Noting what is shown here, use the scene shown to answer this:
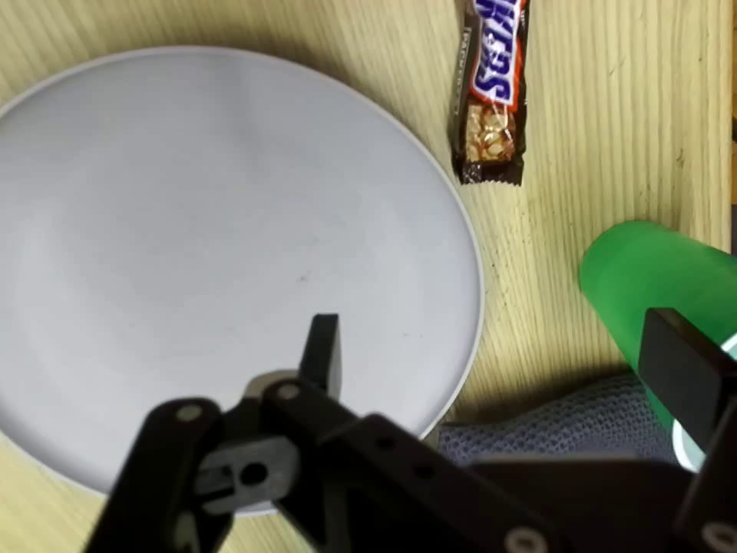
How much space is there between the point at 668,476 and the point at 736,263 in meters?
0.19

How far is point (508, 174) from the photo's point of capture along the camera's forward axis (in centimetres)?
25.4

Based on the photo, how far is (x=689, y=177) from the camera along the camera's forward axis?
11.40 inches

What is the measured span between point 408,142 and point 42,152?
159mm

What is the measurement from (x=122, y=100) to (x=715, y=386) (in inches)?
9.31

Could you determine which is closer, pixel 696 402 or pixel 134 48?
pixel 696 402

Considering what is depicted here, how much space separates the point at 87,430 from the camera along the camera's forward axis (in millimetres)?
315

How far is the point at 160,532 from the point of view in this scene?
0.08 meters

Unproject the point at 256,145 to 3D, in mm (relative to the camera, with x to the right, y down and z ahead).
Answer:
(-51, -60, 256)

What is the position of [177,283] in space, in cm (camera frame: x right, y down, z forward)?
(-9.5, 0.4, 28.3)

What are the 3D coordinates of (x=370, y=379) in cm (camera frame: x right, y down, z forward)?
(0.1, 5.9, 32.3)

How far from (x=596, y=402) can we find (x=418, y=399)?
10.1 centimetres

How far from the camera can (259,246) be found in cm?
27.9

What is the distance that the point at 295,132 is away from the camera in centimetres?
25.5

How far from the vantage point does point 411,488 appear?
0.260 ft

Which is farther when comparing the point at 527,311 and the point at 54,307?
the point at 527,311

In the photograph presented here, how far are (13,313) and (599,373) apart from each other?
0.33 metres

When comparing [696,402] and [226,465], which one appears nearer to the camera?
[226,465]

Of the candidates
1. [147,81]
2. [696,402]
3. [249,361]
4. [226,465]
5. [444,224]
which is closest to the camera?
[226,465]

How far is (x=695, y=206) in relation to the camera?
29.8 cm

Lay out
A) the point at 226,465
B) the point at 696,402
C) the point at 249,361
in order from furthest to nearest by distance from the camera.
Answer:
1. the point at 249,361
2. the point at 696,402
3. the point at 226,465

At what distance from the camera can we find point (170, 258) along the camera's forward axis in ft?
0.91

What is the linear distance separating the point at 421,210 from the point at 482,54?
0.254 feet
